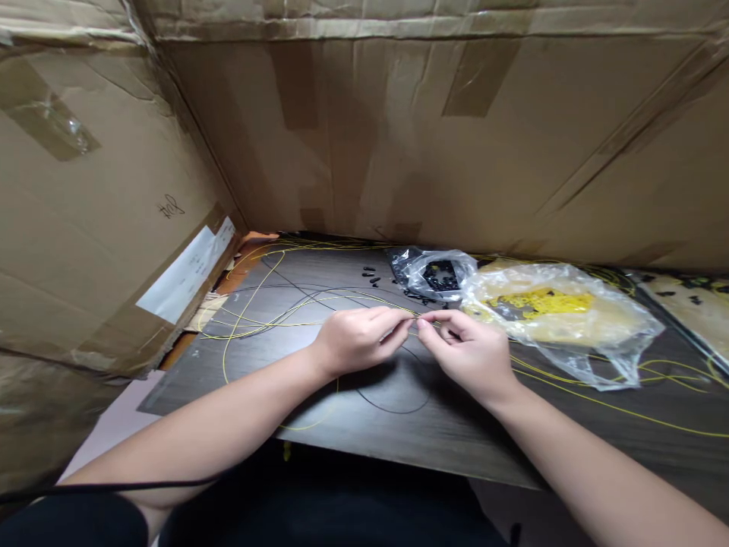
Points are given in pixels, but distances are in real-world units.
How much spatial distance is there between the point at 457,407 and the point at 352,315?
20.5 cm

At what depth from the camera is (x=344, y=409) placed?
11.38 inches

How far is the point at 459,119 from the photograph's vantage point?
0.334m

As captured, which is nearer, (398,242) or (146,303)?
(146,303)

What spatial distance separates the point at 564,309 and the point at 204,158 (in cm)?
70.7

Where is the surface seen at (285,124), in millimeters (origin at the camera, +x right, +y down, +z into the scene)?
(-124, -308, 364)

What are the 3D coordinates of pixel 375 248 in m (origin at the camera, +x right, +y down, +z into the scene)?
(0.024, -0.077, 0.558)

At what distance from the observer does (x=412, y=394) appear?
30.9cm

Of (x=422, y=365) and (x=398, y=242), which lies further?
(x=398, y=242)

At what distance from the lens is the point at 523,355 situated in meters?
0.378

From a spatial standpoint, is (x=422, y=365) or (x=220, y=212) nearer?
(x=422, y=365)

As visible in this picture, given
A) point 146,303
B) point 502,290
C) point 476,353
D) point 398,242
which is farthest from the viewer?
point 398,242

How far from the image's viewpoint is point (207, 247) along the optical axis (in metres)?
0.406

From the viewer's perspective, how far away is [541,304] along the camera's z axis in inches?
17.83

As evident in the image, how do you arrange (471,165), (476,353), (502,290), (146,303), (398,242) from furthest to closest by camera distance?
(398,242) > (502,290) > (471,165) > (146,303) > (476,353)

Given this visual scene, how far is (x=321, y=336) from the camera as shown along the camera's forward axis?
0.920ft

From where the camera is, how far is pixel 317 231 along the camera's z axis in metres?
0.583

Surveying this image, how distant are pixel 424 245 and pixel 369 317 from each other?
0.357 meters

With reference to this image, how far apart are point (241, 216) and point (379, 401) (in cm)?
54.1

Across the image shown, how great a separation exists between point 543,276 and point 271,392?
1.566 feet

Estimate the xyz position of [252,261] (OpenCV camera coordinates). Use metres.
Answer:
(-0.250, -0.036, 0.508)

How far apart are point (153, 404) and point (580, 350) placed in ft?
1.920

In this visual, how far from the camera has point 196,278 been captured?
15.11 inches
